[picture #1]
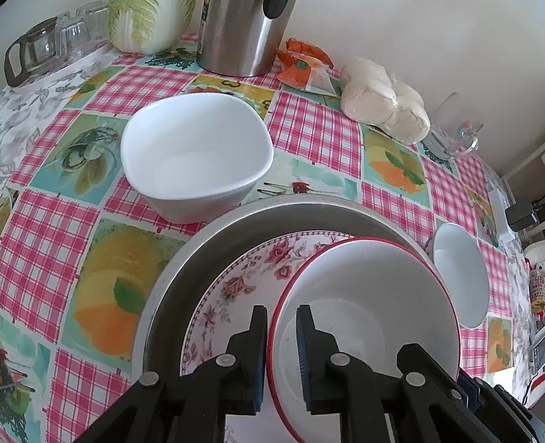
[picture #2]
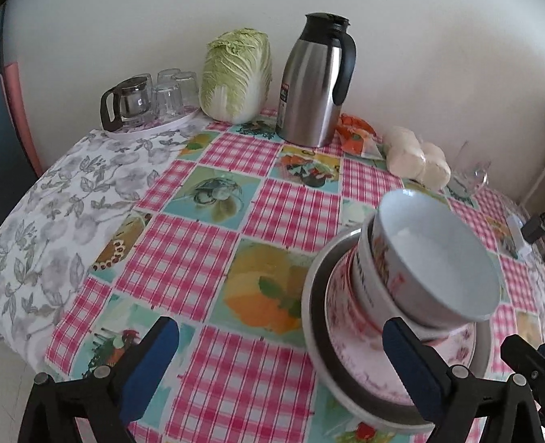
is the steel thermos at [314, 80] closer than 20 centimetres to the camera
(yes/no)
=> no
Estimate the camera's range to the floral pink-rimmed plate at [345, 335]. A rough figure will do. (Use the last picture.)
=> about 19 centimetres
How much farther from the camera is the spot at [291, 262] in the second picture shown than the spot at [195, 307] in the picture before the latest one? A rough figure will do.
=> 17 centimetres
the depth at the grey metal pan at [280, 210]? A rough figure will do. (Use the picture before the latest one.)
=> about 16 centimetres
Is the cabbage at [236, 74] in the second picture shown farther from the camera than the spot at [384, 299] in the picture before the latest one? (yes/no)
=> yes
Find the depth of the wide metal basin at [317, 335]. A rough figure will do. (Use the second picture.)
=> about 18 centimetres
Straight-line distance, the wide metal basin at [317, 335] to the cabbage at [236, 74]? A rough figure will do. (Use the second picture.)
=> about 45 centimetres
